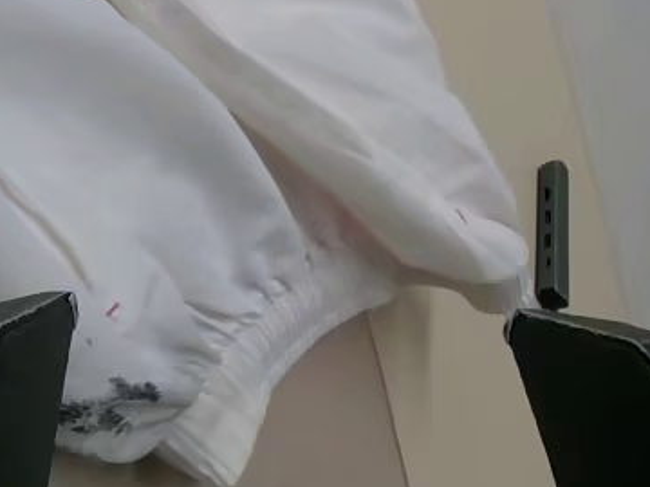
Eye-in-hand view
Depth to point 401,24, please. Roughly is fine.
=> 28 cm
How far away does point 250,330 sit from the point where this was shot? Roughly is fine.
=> 21 cm
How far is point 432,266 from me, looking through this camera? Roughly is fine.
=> 25 cm
